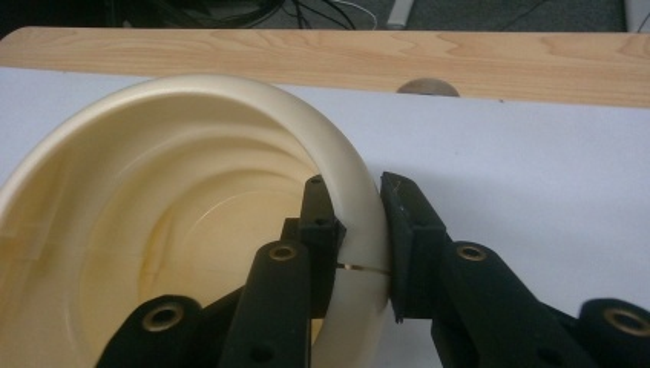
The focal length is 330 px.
* **camera depth of the point at (567, 279):** 0.157 m.
* **the bowl at (177, 230) range from camera:** 0.163 m.
* **more distant of the point at (157, 287) / the point at (574, 86):** The point at (574, 86).
* **the point at (442, 109) depth value:** 0.223 m.
* **estimated depth of the point at (618, 281):** 0.153 m.
* **the point at (229, 48) z distance from camera:** 0.338 m.
* **camera-to-point at (571, 147) distance:** 0.192 m.
* **dist the bowl at (177, 230) to the point at (618, 281):** 0.210 m.
